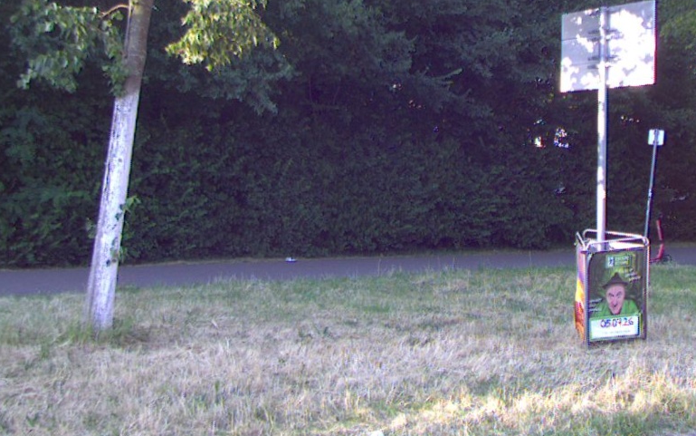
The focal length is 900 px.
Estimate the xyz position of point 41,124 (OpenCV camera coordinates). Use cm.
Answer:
(-530, -155, 1556)

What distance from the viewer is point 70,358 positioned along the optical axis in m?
6.86

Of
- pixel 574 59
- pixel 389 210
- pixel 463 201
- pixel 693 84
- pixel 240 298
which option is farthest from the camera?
pixel 693 84

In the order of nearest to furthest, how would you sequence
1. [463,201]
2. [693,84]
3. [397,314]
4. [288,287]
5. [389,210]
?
[397,314] → [288,287] → [389,210] → [463,201] → [693,84]

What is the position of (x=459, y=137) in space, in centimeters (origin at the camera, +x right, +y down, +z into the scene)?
(279, -195, 2240)

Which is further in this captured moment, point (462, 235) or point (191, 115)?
point (462, 235)

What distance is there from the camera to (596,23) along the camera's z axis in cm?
881

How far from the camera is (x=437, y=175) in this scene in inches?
855

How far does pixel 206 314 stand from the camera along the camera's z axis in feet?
31.6

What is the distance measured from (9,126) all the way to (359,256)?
772cm

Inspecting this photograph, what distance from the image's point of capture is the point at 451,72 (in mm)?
21078

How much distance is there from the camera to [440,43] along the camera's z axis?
20.9 meters

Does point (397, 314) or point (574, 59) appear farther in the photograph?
point (397, 314)

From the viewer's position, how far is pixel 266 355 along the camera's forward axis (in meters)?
7.64

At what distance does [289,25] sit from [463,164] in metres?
6.73

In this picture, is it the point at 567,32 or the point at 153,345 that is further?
the point at 567,32

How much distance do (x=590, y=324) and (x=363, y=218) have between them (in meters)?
12.3

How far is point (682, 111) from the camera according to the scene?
25812 mm

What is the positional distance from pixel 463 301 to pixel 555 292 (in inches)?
77.8

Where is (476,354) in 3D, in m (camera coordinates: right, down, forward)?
(1.10, 1.13, 7.72)

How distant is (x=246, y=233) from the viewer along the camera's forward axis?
18918 mm

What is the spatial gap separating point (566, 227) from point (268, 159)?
9.92 m

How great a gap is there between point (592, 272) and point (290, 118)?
11737 millimetres
